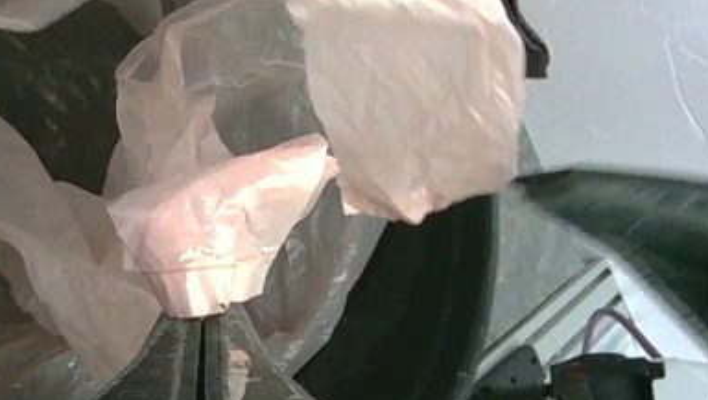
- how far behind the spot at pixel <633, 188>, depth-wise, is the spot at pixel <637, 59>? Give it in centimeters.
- About 68.2 cm
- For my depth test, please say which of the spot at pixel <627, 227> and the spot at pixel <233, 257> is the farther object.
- The spot at pixel <627, 227>
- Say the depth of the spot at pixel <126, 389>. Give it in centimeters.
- About 9.1 cm
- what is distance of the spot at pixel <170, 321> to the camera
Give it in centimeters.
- About 11.9 cm
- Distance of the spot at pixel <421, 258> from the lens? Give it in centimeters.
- About 24.7 cm
